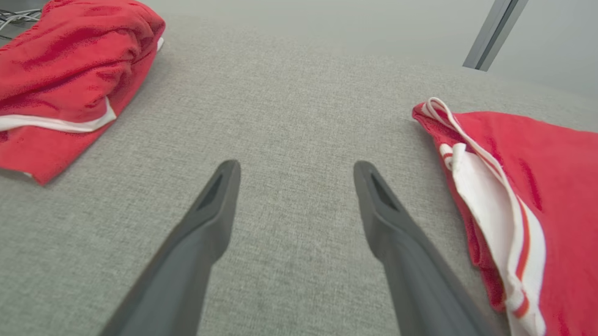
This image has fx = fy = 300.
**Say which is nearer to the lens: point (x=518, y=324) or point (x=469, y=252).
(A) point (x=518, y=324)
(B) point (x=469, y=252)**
A

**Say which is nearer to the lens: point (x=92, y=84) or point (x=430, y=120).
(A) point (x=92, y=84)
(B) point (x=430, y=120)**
A

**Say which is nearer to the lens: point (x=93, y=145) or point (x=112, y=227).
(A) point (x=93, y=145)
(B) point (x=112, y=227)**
B

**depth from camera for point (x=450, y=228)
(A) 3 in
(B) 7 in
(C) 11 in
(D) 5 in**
B

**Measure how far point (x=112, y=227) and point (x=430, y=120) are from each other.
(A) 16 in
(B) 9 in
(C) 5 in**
B

